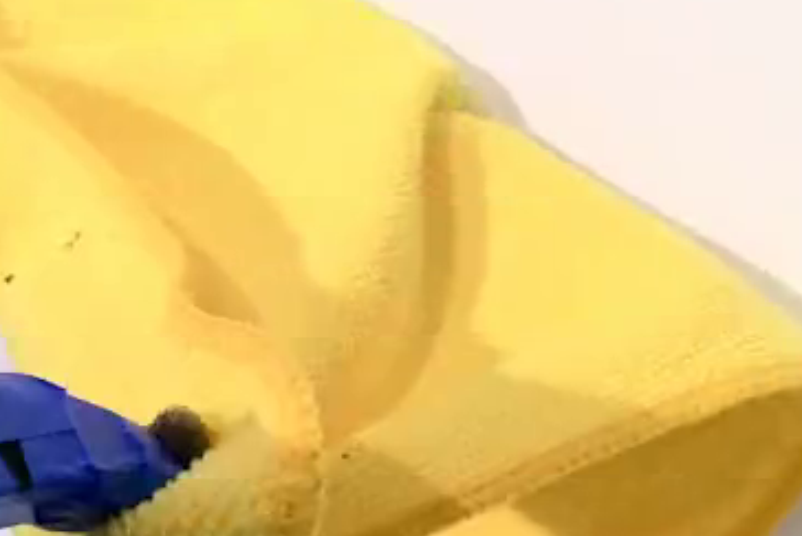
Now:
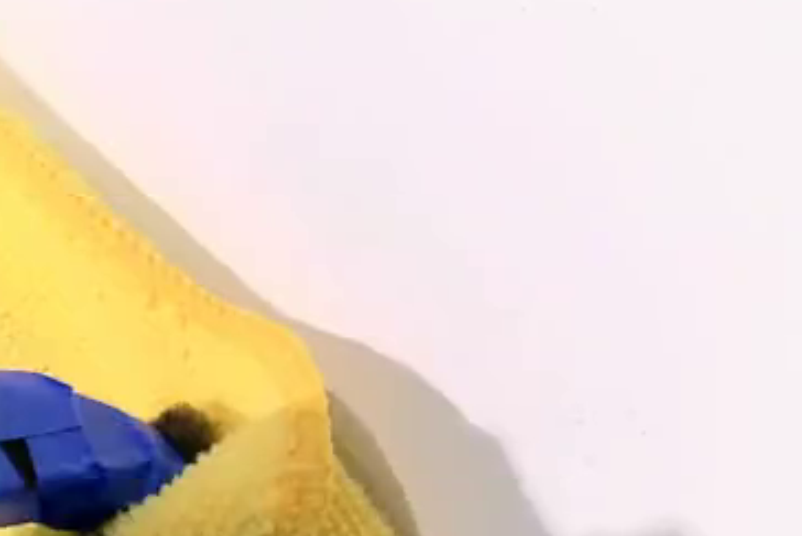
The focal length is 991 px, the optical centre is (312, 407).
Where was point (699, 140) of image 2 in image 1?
out of view
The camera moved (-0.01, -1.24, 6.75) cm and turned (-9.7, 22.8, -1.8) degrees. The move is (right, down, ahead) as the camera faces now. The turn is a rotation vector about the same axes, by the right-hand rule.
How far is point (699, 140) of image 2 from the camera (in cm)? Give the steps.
Same point in image 1: out of view, so can't triangulate
Depth ≈ 12.2 cm
